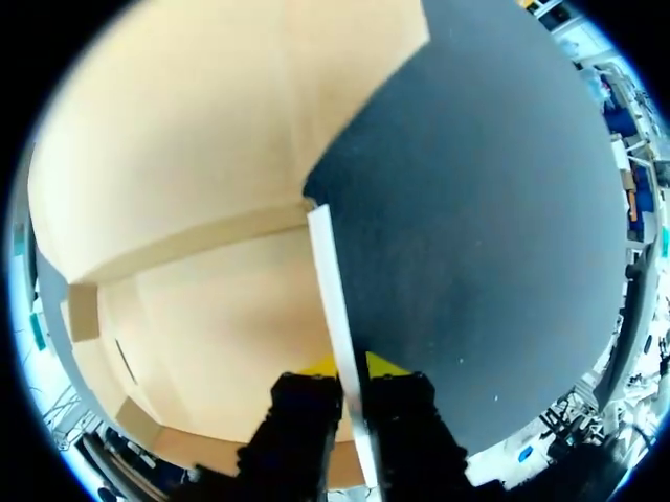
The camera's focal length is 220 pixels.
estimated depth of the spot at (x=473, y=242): 4 inches.
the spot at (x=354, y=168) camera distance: 4 inches.
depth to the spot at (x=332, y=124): 3 inches.
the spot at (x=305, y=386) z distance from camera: 3 inches.
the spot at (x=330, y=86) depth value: 3 inches.
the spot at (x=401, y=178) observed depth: 4 inches.
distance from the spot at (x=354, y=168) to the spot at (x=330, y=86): 2 inches.
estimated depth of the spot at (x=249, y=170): 3 inches.
